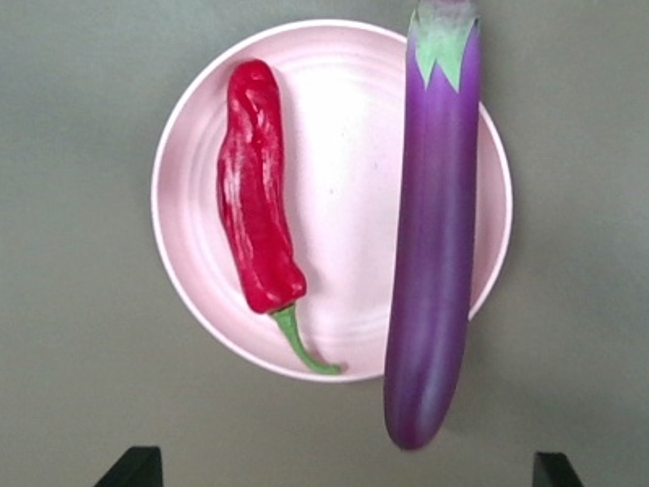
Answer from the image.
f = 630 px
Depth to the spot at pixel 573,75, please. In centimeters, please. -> Roughly 33.5 cm from the viewpoint.
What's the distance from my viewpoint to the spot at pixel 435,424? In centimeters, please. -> Somewhere near 30.8 cm.
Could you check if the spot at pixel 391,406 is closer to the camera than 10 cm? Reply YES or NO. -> NO.
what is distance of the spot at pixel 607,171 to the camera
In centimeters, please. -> 34.0 cm from the camera.
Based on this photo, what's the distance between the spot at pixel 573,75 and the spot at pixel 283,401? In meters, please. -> Around 0.257 m.
